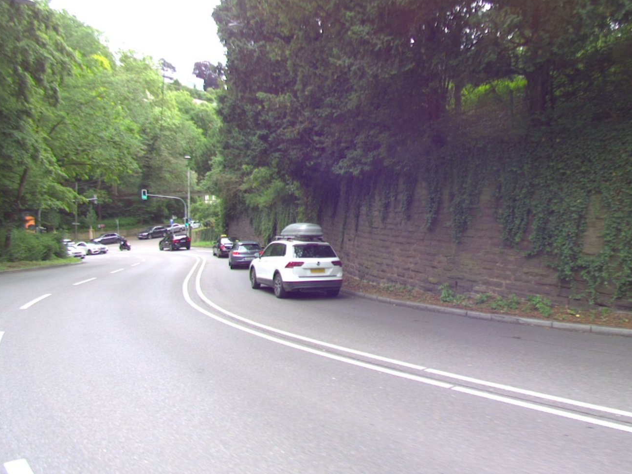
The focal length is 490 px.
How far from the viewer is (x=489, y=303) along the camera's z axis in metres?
10.3

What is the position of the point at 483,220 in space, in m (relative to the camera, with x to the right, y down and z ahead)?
(3.91, -0.36, 10.96)

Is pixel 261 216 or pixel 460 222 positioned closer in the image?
pixel 460 222

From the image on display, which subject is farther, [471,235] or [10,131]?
[10,131]

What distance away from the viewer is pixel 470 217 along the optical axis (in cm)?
1105

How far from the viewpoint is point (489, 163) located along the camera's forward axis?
10.9 meters

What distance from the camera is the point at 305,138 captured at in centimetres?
1582

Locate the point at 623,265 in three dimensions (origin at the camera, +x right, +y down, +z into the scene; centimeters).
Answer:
(562, 52, 837)

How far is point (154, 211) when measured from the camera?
82369mm

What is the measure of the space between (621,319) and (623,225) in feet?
5.51

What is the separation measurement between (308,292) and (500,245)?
16.1ft

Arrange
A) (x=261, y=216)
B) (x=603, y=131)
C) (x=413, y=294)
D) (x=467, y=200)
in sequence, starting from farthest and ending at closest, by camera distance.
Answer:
(x=261, y=216) → (x=413, y=294) → (x=467, y=200) → (x=603, y=131)

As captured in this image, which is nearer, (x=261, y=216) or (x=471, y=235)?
(x=471, y=235)

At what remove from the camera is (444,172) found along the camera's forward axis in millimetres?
12006

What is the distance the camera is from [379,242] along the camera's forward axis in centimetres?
1470

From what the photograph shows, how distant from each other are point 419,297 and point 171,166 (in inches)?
2732

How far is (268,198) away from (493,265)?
28.3 m

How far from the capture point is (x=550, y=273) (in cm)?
944

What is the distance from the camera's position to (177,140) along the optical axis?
251 ft

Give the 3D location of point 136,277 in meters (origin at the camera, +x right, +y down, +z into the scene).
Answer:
(-7.23, 1.58, 20.61)

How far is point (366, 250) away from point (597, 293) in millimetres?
7833

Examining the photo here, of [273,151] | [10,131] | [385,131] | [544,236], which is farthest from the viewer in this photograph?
[10,131]

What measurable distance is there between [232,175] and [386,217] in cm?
3597
